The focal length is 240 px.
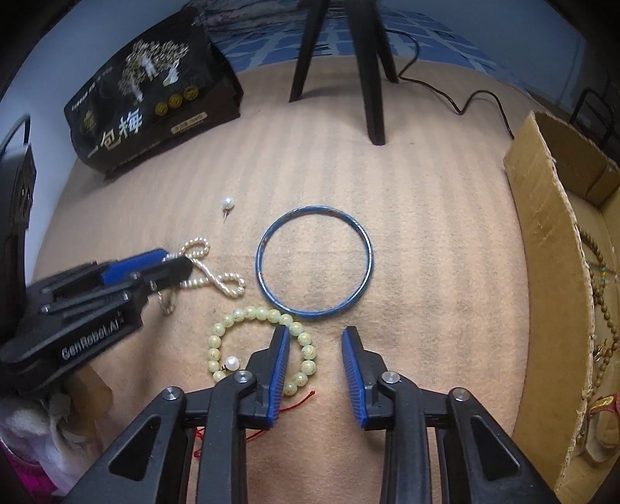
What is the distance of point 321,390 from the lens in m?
0.11

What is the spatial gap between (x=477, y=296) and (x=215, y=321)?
158 mm

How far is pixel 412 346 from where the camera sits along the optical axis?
4.44 inches

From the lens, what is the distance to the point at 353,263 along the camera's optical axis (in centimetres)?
13.5

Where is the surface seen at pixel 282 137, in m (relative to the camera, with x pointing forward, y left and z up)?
(0.189, 0.027, 0.118)

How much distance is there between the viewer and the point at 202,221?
0.547 ft

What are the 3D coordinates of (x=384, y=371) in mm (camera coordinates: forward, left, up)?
(85, -28, -40)

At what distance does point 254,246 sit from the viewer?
15.1cm

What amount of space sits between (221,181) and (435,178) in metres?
0.17

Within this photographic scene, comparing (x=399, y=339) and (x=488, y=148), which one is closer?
(x=399, y=339)

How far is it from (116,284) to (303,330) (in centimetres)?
10.7

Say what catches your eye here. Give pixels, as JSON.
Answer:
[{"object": "blue bangle", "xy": [264, 287]}]

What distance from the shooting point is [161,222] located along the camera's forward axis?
0.581ft

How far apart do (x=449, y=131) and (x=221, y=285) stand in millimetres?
230

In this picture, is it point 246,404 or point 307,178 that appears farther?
point 307,178

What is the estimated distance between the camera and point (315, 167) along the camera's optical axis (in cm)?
16.8

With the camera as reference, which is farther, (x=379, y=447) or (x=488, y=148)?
(x=488, y=148)

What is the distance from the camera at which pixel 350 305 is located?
127 millimetres
